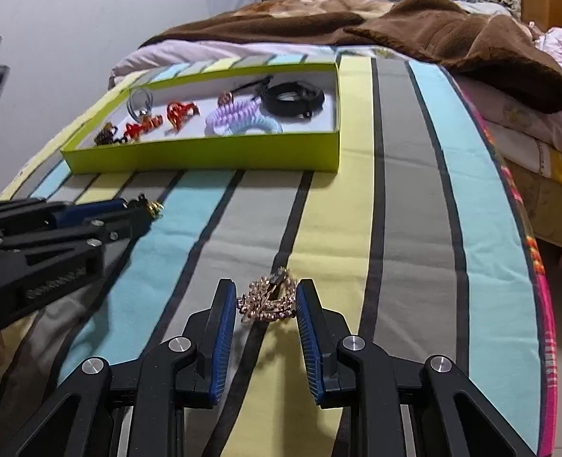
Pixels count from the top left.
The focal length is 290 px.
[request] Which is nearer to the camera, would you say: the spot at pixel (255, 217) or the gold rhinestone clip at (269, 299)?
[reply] gold rhinestone clip at (269, 299)
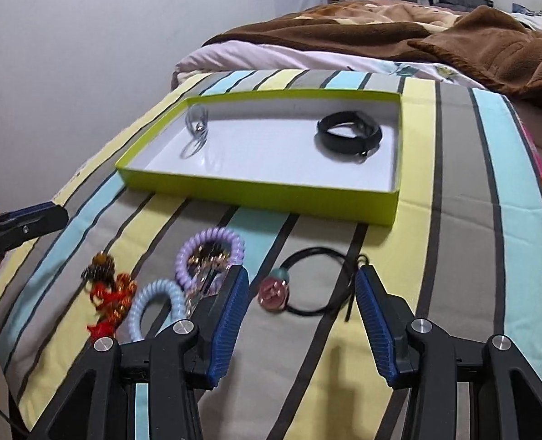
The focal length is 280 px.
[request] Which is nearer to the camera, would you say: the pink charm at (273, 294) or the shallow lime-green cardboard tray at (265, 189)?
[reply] pink charm
